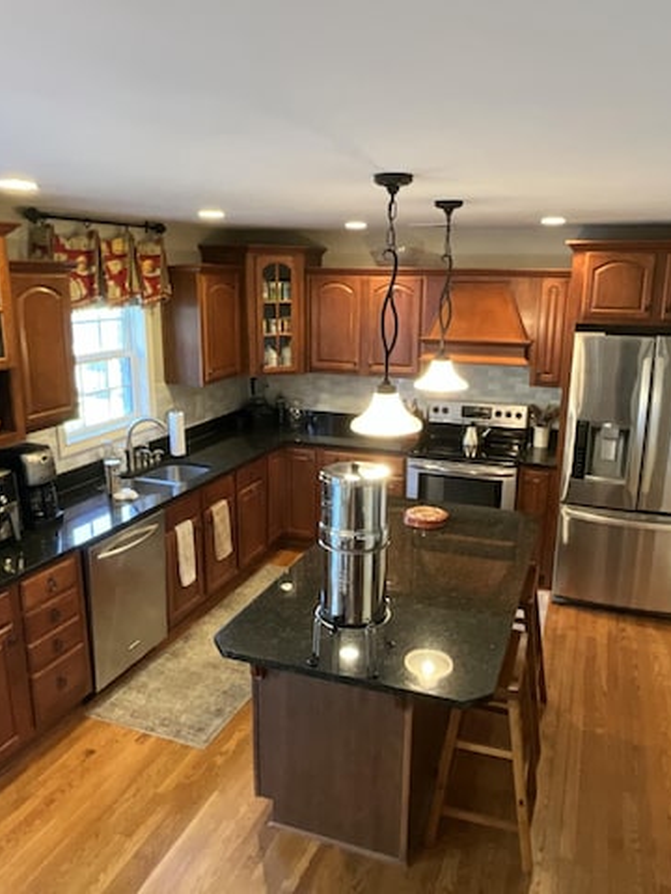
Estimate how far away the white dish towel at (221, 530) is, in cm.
437.9
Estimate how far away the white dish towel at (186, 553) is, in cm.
401.6
